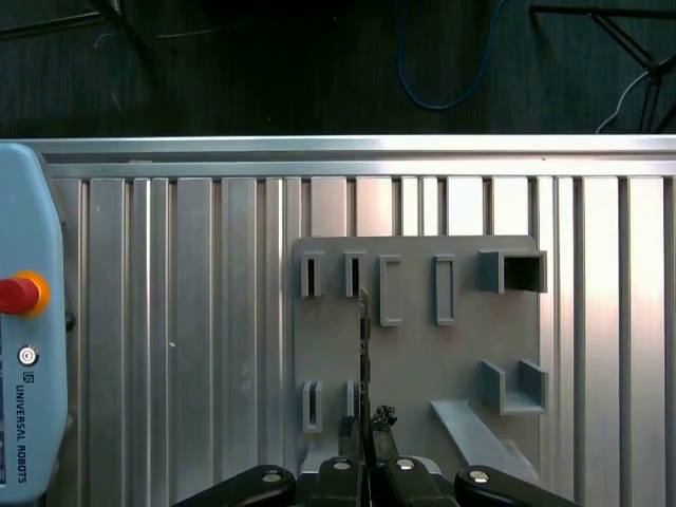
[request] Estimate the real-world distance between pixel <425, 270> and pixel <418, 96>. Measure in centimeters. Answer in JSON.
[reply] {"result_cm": 93.0}
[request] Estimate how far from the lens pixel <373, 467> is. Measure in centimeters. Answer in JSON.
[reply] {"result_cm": 12.4}
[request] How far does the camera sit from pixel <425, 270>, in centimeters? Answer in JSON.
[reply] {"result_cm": 35.8}
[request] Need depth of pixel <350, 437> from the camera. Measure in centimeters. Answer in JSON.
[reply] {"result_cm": 14.5}
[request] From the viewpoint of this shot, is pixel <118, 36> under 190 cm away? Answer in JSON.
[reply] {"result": true}
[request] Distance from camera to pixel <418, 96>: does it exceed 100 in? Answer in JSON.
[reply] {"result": false}
